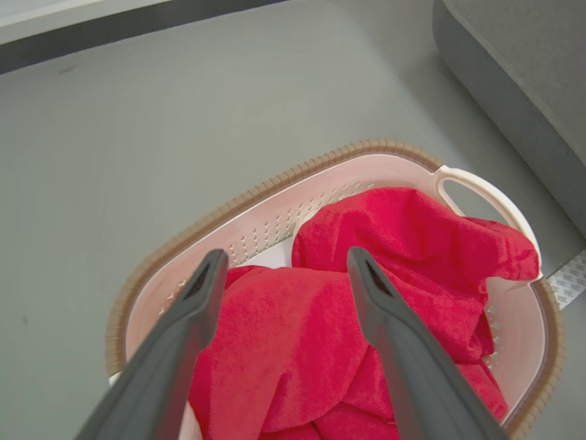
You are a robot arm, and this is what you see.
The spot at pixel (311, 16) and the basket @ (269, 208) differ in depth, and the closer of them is the basket @ (269, 208).
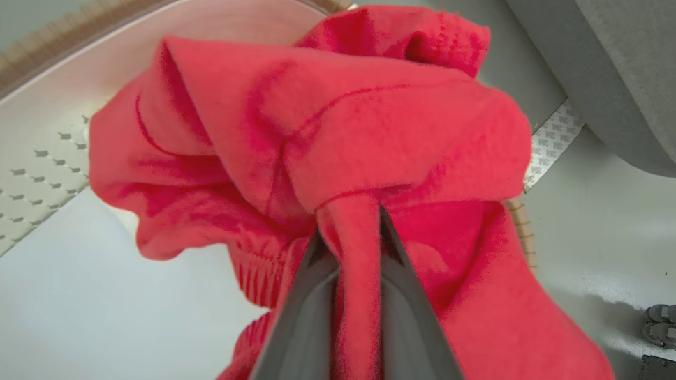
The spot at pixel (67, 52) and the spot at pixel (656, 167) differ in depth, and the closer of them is the spot at pixel (67, 52).
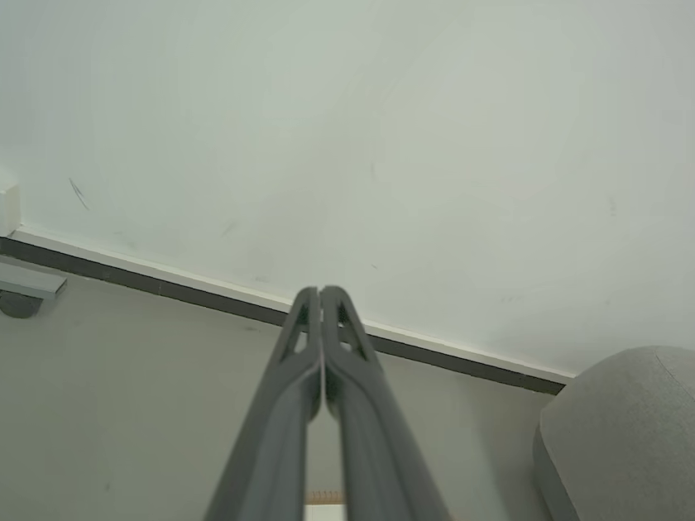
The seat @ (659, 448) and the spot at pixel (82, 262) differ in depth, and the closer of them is the seat @ (659, 448).
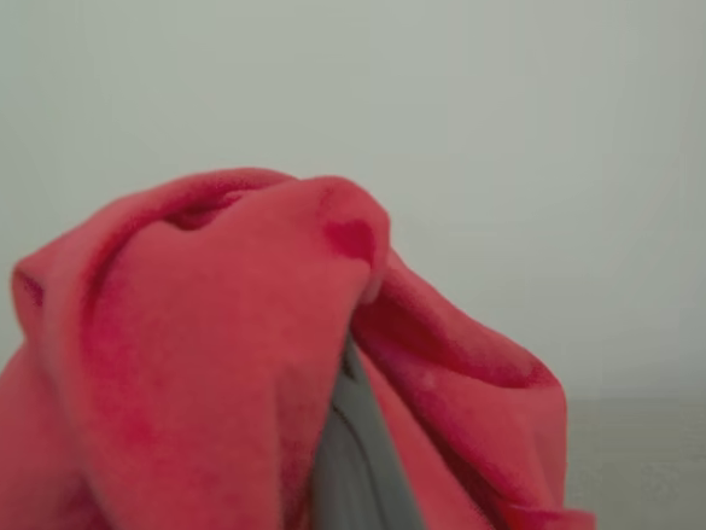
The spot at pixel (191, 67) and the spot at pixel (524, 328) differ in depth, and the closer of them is the spot at pixel (191, 67).
